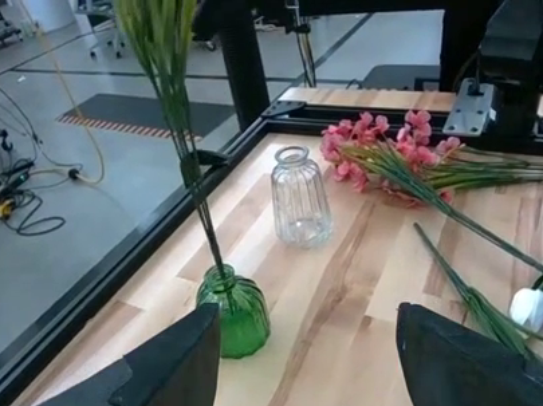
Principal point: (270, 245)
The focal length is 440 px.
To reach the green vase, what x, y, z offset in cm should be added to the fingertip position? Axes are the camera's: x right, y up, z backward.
-4.3, -2.3, -27.1
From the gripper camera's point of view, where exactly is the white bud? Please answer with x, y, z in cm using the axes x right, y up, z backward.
21.6, -4.7, -35.8
